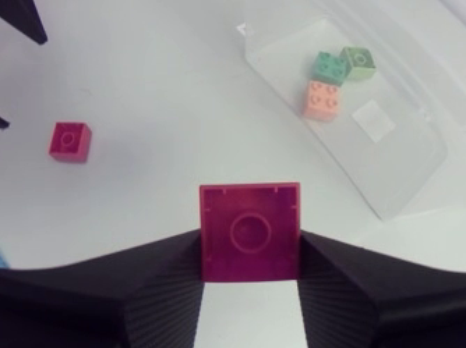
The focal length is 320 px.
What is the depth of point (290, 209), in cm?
9.9
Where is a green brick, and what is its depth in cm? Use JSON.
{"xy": [359, 61], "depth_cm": 32.1}
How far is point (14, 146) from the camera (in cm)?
25.4
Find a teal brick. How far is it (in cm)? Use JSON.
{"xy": [329, 66], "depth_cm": 31.3}
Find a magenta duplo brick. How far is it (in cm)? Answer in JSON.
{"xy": [250, 231], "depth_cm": 9.9}
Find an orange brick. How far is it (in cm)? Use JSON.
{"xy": [322, 99], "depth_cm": 29.4}
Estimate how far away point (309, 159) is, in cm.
29.3
